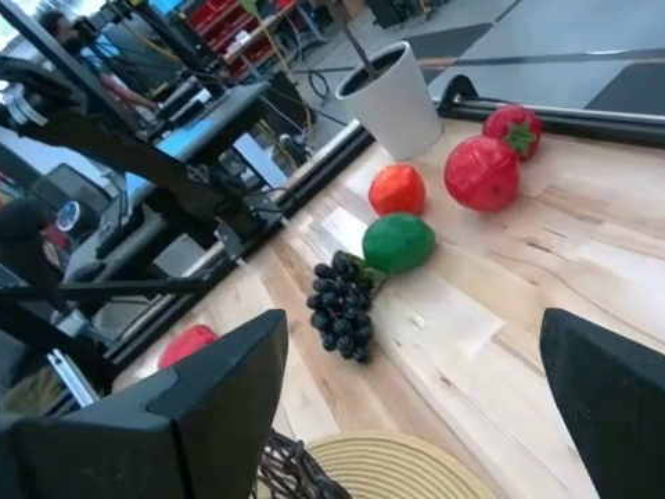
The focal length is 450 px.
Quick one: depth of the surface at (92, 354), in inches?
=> 32.5
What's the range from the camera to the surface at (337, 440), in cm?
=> 40.6
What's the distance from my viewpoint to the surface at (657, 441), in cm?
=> 6.3
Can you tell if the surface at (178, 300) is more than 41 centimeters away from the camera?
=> Yes.
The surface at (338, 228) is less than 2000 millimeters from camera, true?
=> Yes.
